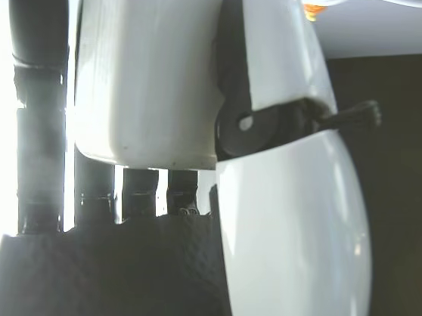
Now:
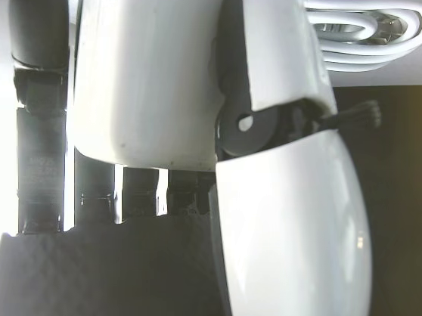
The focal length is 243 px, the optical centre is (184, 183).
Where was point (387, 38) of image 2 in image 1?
out of view
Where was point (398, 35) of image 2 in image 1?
out of view
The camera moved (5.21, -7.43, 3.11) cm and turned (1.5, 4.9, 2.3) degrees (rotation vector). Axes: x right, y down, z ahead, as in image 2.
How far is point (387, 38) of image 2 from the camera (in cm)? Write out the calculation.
Match in image 1: out of view, so can't triangulate
Estimated depth ≈ 17.9 cm
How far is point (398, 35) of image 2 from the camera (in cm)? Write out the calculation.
Match in image 1: out of view, so can't triangulate
Estimated depth ≈ 17.5 cm
